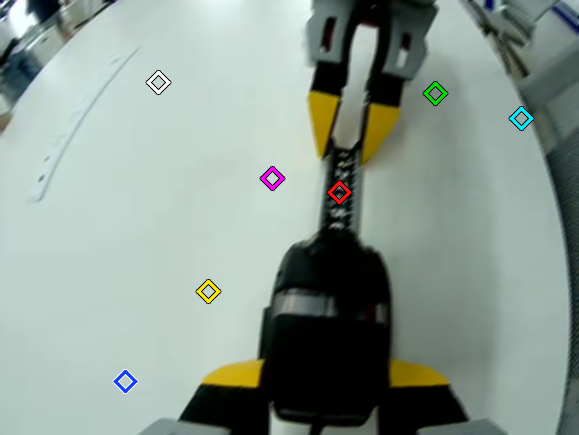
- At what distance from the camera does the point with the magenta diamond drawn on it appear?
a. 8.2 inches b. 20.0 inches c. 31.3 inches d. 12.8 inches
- a
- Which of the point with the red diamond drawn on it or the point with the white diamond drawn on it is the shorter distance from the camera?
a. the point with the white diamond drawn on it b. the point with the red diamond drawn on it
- b
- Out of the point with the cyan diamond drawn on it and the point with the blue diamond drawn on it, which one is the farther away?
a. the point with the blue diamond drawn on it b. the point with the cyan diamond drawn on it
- b
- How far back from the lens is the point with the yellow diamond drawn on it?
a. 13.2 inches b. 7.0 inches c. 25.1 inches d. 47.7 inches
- b
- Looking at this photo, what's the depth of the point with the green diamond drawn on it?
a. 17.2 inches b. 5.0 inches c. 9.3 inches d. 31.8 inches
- c
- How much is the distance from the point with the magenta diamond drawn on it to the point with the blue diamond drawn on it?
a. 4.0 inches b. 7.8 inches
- b
